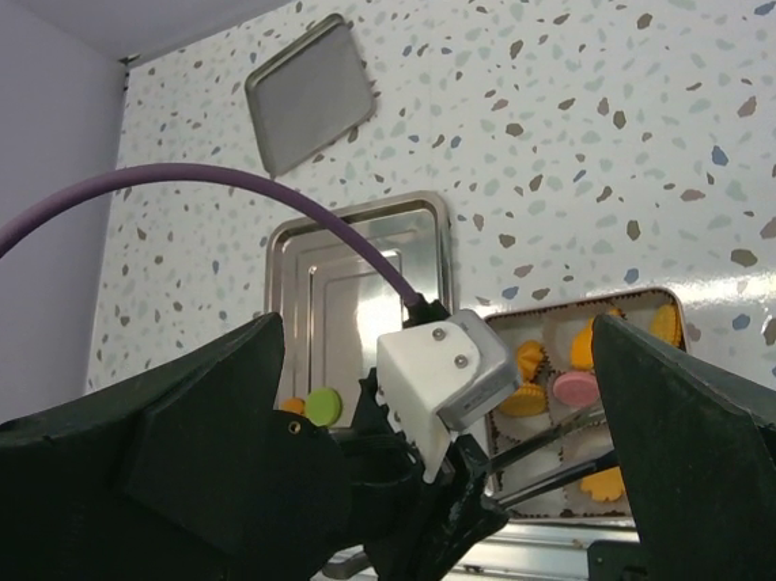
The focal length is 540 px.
If someone said the camera shows the pink cookie at (576, 390) on the gripper's left, would you agree or disagree? Answer: disagree
Does moving the pink cookie at (576, 390) to the image centre require increasing its x-coordinate? Answer: no
